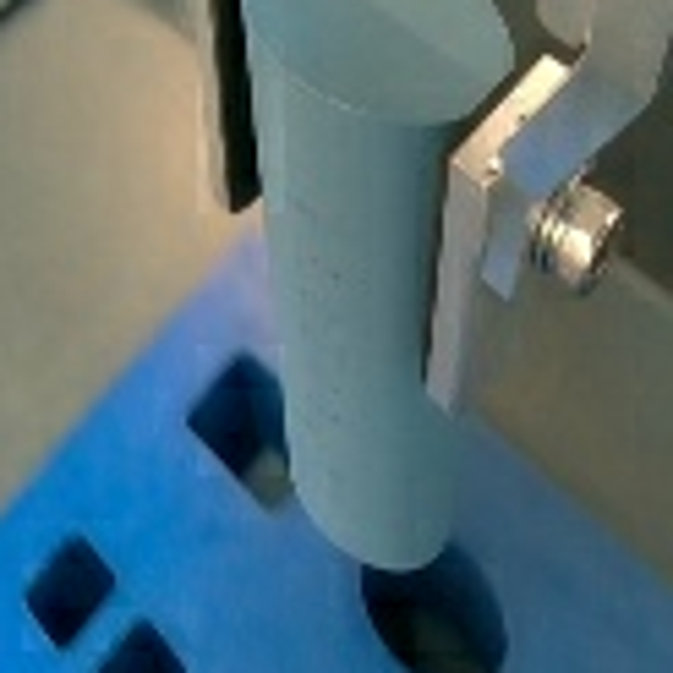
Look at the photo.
Along the viewing direction, how far away is the spot at (391,604)?
Answer:
Approximately 28.7 cm.
Please determine whether the spot at (549,599) is closer to the camera than the spot at (374,13).
Answer:
No.
Check: the spot at (287,402) nearer than 9 cm to camera?
Answer:
No.
distance camera the spot at (631,183)
Answer:
Depth: 32.9 cm.
Say how far the spot at (653,517) is from the spot at (41,216).
Answer:
About 28.3 cm, straight-line.
At what distance from the camera does the spot at (653,517) appear?
Answer:
The spot at (653,517) sits about 30.1 cm away.
